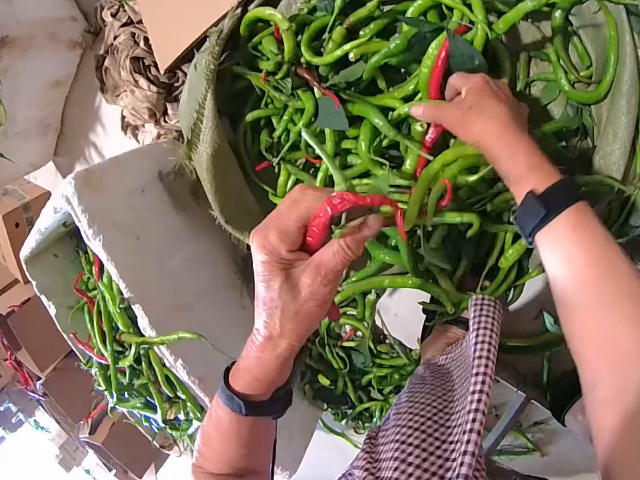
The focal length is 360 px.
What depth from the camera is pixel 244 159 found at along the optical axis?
0.50 m

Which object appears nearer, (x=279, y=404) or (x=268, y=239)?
(x=268, y=239)

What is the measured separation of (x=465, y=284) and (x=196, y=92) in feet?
1.41

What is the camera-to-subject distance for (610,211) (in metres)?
0.38

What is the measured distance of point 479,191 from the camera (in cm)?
36.6

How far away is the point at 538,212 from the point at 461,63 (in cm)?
18.3

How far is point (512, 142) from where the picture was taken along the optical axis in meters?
0.24

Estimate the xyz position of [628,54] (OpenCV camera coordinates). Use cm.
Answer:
(33.8, -20.6, 25.4)

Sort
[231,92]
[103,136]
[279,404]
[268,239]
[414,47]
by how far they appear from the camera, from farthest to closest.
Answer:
1. [103,136]
2. [231,92]
3. [414,47]
4. [279,404]
5. [268,239]

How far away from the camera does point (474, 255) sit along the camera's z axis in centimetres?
41.9

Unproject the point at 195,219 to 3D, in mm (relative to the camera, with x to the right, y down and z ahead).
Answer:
(-193, -29, 536)

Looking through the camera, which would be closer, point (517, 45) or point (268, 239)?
point (268, 239)

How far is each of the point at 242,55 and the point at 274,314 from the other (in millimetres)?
363

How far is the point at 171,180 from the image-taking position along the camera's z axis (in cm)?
52.9

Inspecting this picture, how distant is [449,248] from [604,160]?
222 millimetres

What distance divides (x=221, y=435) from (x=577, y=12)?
58.4 cm

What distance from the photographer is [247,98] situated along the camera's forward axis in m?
0.48

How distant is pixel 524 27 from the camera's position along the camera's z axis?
1.055ft

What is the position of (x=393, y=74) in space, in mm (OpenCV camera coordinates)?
(94, -221, 440)

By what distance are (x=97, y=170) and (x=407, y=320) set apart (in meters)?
0.56

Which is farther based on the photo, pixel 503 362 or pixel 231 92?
pixel 503 362

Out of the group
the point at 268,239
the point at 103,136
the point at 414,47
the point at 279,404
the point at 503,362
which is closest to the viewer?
the point at 268,239

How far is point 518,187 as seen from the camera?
24.1cm
